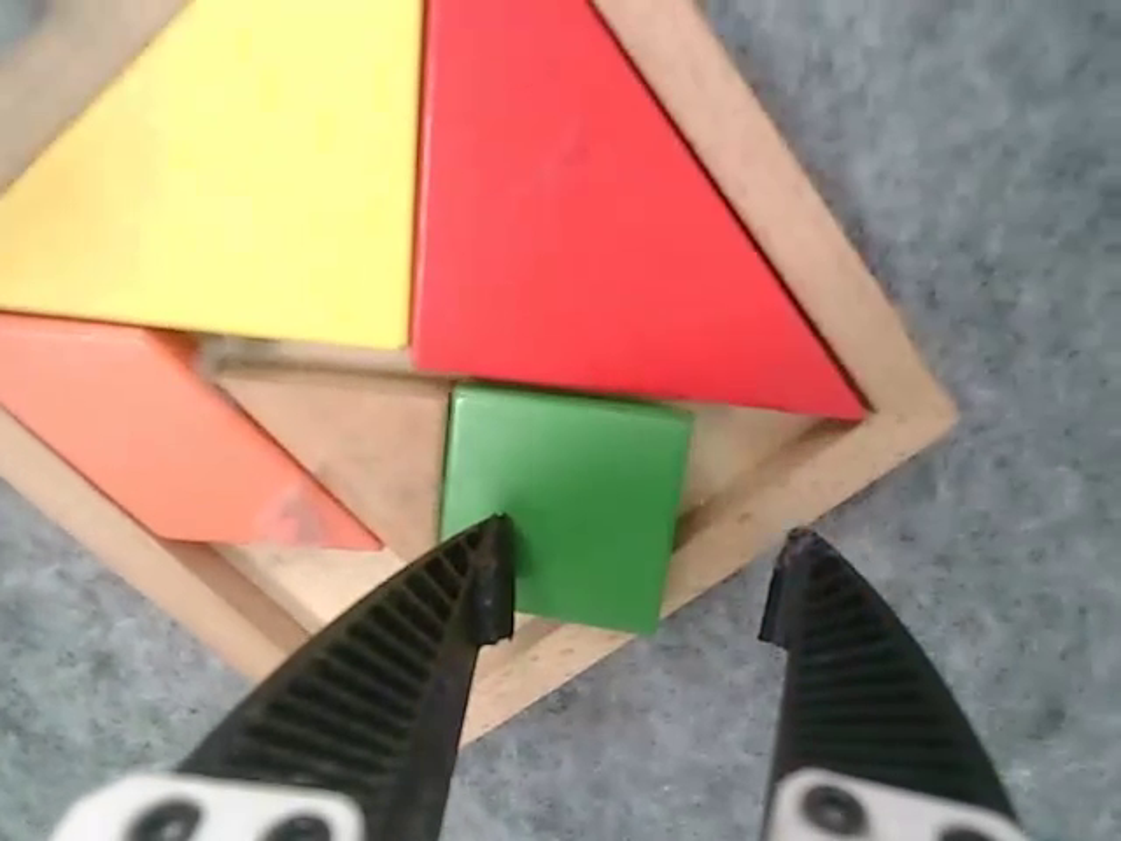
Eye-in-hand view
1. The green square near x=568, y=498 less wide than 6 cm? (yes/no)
Yes.
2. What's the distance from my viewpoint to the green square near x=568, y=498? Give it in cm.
12.6 cm.
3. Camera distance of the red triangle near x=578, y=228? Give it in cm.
11.1 cm.
